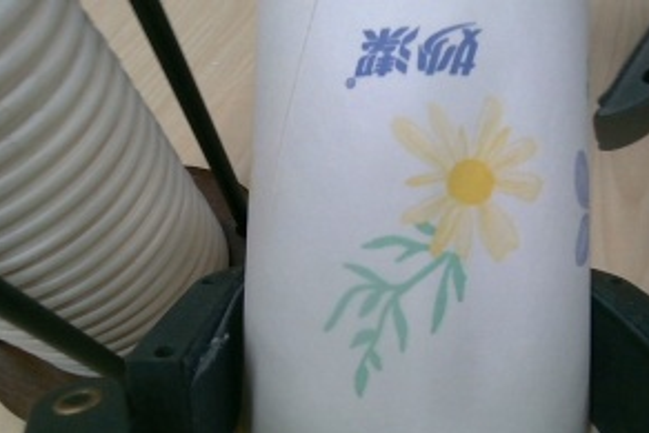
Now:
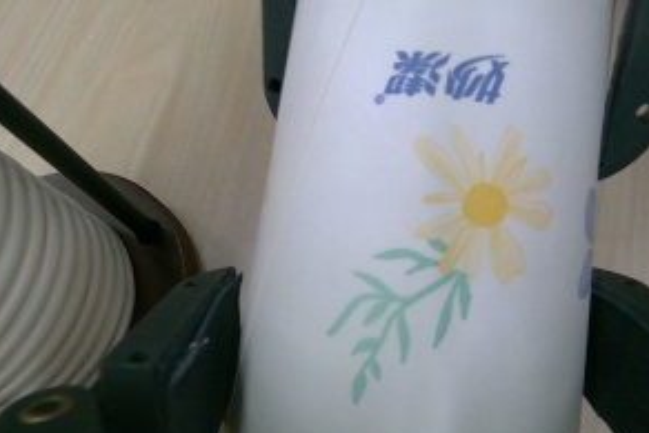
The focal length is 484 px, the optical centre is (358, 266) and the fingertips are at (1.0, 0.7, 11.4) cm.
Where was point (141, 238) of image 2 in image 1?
[238, 229]
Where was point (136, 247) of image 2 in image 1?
[233, 236]
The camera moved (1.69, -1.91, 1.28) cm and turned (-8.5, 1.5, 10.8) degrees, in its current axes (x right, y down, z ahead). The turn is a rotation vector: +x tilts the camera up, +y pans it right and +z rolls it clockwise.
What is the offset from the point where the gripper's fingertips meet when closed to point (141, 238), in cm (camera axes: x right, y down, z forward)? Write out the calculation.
Match in image 1: (238, 229)
Lens distortion: small
With the camera's turn undone = (238, 229) rotated by (8.5, -1.5, -10.8) degrees = (210, 181)
Parallax in x = 210 - 141 = 69 px
Pixels from centre = 210 - 358 = -148 px
Depth = (focal length × move right - pixels from centre × move ahead) / parallax = (484 × 1.69 - (-148) × 1.28) / 69 = (817.96 - (-189.44)) / 69 = 1007.4 / 69 = 14.6 cm
Right of the camera = (x - centre x) × depth / focal length = (141 - 358) × 14.6 / 484 = -6.5 cm
Down from the camera = (y - centre y) × depth / focal length = (238 - 266) × 14.6 / 484 = -0.8 cm
Offset = (right, down, depth) - fingertips = (-6.5, -0.8, 14.6) - (1.0, 0.7, 11.4) = (-7.5, -1.5, 3.2) cm
Between the fingers? no
